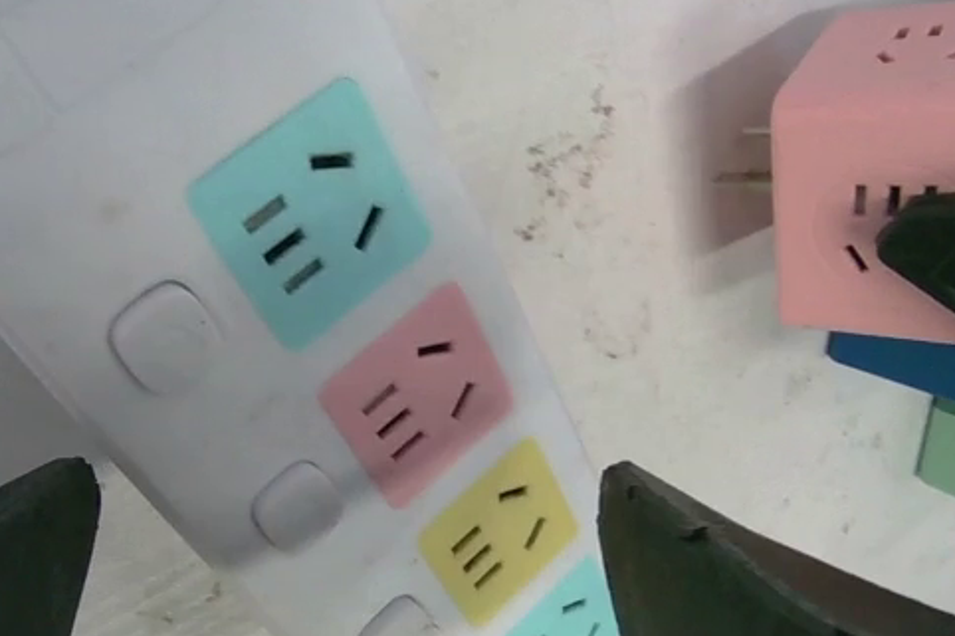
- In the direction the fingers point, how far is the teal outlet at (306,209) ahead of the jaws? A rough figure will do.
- Roughly 1 inch ahead of the tips.
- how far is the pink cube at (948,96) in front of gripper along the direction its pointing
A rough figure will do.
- Around 3 inches to go.
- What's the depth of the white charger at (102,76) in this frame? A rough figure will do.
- That's 5 inches.
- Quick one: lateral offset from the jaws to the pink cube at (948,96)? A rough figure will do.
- Roughly 5 inches to the right.
